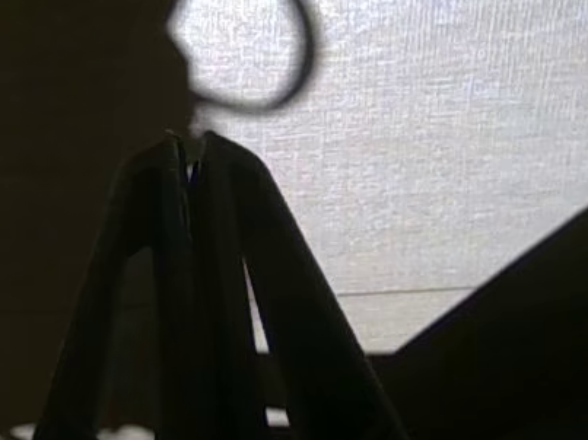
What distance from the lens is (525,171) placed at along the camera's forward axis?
0.487 meters

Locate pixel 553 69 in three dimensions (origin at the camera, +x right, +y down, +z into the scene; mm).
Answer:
(116, -70, 468)

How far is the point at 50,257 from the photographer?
1.529ft

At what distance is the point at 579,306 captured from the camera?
1.714 ft

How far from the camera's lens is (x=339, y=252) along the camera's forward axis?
491 mm

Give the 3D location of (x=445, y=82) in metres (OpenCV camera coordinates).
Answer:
(0.067, -0.064, 0.463)

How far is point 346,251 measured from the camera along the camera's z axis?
0.491 m

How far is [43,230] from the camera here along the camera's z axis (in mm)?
460

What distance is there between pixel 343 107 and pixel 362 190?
0.044 metres

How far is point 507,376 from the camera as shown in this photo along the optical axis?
20.98 inches

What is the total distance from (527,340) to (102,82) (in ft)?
0.847

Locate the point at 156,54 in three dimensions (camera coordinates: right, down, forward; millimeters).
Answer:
(-64, -76, 434)

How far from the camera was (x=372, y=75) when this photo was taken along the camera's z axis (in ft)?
1.496

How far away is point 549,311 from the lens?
0.521 m
